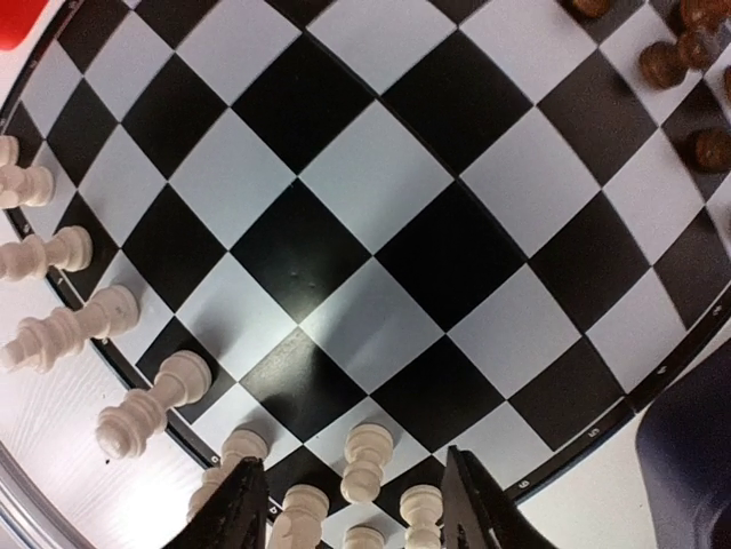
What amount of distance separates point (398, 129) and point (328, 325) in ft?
0.199

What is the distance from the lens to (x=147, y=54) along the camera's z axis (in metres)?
0.108

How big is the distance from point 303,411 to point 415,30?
0.124m

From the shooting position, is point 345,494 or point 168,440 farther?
point 168,440

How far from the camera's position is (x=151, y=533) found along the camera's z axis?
17.6 centimetres

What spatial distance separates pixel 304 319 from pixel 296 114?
0.061 m

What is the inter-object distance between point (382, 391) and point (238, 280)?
0.057m

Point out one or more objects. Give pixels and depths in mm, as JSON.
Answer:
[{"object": "white pawn", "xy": [366, 460], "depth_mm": 111}]

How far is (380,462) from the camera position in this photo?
114 mm

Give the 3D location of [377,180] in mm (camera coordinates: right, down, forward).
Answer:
(6, -26, 107)

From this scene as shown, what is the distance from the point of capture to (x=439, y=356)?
115 mm

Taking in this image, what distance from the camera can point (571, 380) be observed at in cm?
11.2

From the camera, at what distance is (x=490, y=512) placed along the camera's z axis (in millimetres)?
64

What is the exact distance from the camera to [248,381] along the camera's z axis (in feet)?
0.411

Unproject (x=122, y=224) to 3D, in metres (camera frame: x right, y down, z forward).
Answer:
(-0.082, -0.018, 0.120)

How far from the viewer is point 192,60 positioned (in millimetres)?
106

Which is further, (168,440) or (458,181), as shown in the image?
(168,440)
